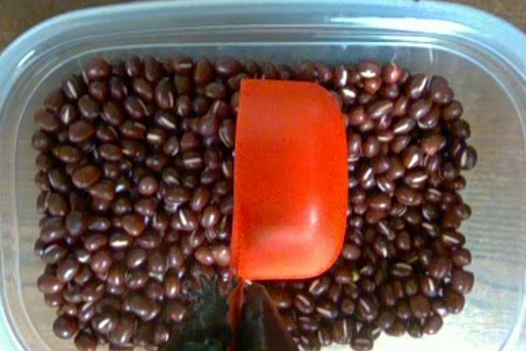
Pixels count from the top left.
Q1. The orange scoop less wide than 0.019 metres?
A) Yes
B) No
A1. B

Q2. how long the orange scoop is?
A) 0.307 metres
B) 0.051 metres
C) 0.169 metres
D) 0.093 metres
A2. B

